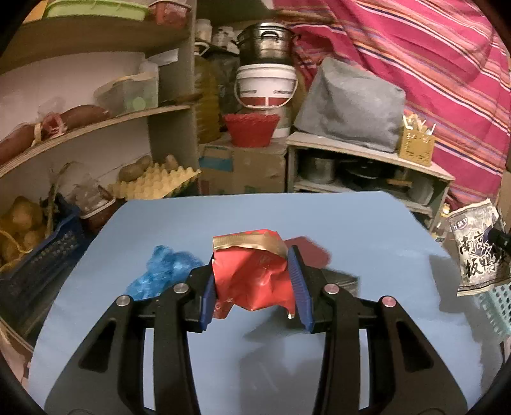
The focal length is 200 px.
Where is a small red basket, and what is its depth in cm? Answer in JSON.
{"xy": [251, 130], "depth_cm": 70.9}
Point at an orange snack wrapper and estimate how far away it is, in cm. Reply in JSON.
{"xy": [251, 273], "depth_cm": 10.6}
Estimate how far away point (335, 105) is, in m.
0.707
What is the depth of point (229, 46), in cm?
84.2
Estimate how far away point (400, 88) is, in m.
0.550
